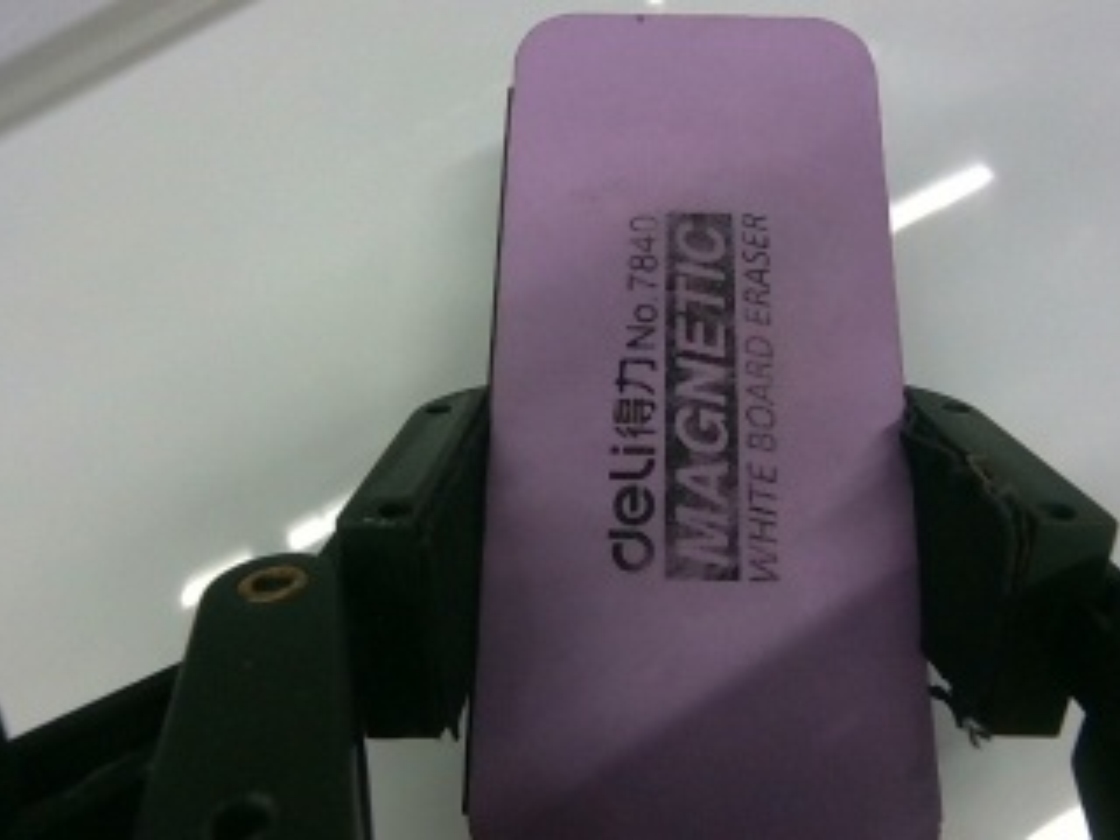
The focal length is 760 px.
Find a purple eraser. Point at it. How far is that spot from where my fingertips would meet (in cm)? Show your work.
Where the fingertips would meet: pixel (685, 464), depth ≈ 11.2 cm
Purple eraser: pixel (701, 708), depth ≈ 7.5 cm
Forward = object depth − fingertip depth = 7.5 − 11.2 = -3.7 cm
Right of the fingertips ≈ -0.2 cm
Down from the fingertips ≈ 2.2 cm
Total distance = √(forward² + right² + down²) = √((-3.7)² + (-0.2)² + 2.2²) = 4.3 cm
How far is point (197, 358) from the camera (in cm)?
13.8
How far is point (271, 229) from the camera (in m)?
0.145
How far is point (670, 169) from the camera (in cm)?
8.9
